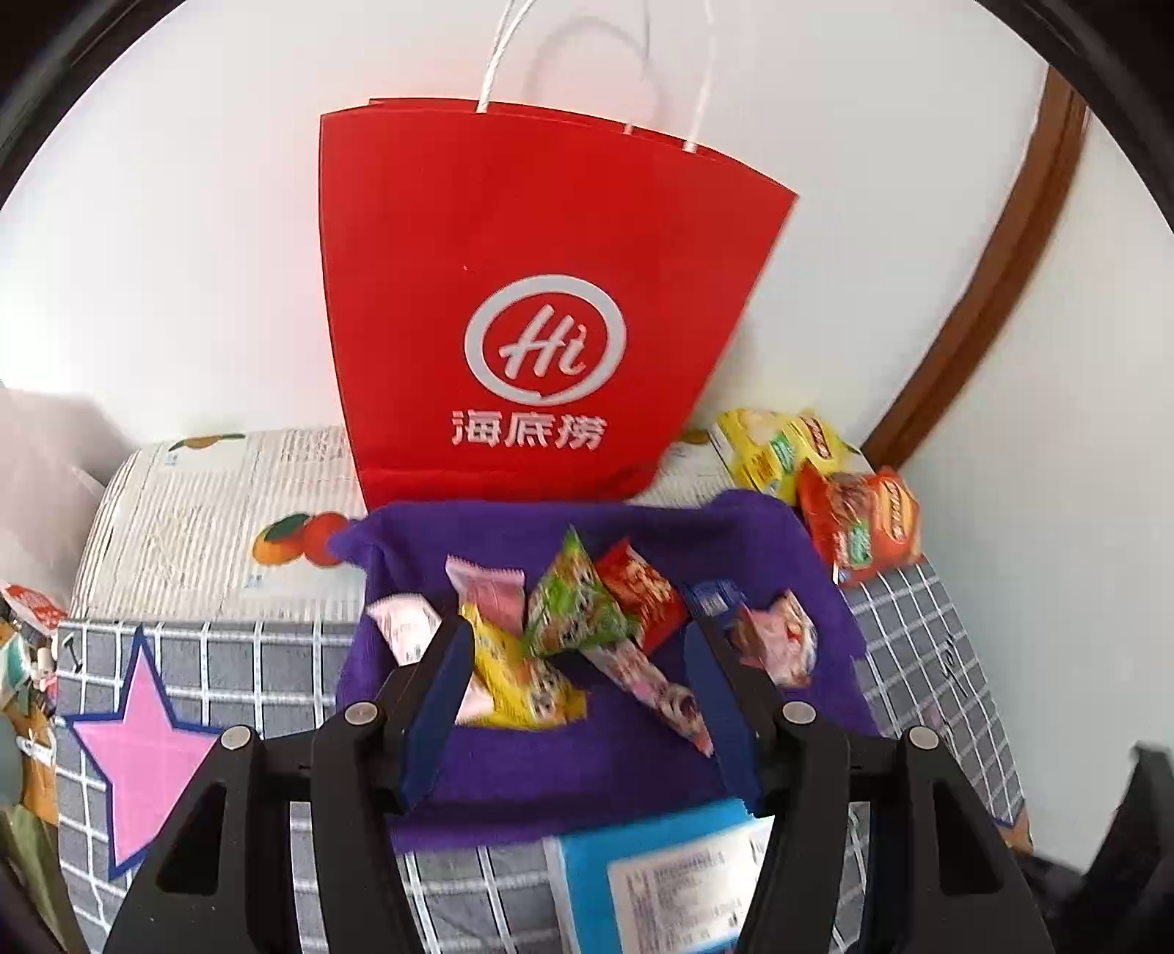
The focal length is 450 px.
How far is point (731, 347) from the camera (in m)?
0.410
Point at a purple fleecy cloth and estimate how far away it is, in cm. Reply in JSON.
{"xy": [513, 778], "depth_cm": 22.4}
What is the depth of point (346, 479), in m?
0.328
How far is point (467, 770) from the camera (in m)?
0.220
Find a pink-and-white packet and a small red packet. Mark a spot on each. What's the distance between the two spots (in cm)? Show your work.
Pink-and-white packet: pixel (781, 639), depth ≈ 26.8 cm
Small red packet: pixel (642, 591), depth ≈ 30.3 cm
Gap in the image plane ≈ 9.5 cm
Depth gap = 30.3 - 26.8 = 3.5 cm
Distance = √(gap in the image plane² + depth gap²) = √(9.5² + 3.5²) = 10.1 cm
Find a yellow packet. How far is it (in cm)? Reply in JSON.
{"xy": [513, 679], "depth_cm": 21.5}
